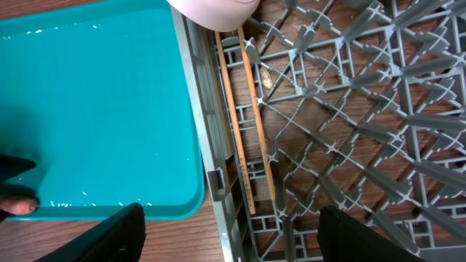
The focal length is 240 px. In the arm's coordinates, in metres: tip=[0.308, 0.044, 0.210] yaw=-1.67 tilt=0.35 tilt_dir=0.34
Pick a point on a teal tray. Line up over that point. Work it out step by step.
Teal tray: at (97, 121)
Spot straight below the gripper: (257, 138)
Gap right in the picture ≈ -0.235 m
Gap up in the picture ≈ 0.019 m
Picture right, in the arm's axes = (cos(yaw), sin(yaw)) = (cos(-1.67), sin(-1.67)) = (-0.099, -0.995)
Picture up, in the arm's axes = (-sin(yaw), cos(yaw)) = (0.995, -0.099)
Move = gap right × picture right + gap up × picture up = -0.235 × (-0.099, -0.995) + 0.019 × (0.995, -0.099) = (0.042, 0.232) m
Goal = tip + move = (0.308, 0.044) + (0.042, 0.232) = (0.350, 0.276) m
Length of the move = √(0.042² + 0.232²) = 0.236 m
Lined up to begin with (within 0.02 m)? 0.236 ≥ 0.02, so no
